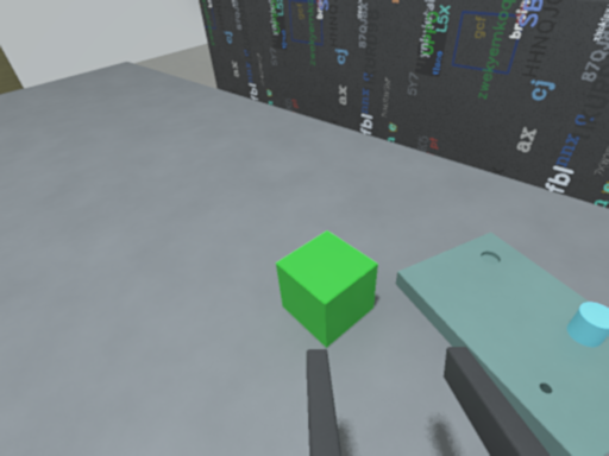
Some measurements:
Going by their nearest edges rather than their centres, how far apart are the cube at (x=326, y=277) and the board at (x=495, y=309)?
29 mm
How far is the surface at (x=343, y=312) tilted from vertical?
0 degrees
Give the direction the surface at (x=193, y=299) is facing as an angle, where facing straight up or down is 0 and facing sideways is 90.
0 degrees
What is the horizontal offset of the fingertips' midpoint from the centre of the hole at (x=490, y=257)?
171 mm
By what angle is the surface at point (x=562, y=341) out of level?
0 degrees
